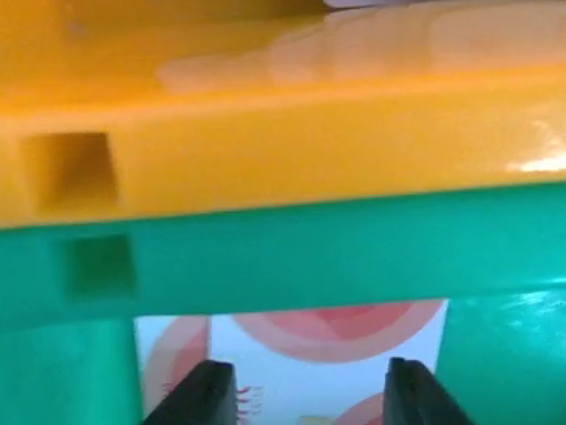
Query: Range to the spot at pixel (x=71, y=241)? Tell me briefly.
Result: Approximately 0.053 m.
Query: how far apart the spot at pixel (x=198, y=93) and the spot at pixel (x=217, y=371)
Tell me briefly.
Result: Estimated: 0.052 m.
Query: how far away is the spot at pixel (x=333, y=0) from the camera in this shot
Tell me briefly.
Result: Somewhere near 0.103 m.
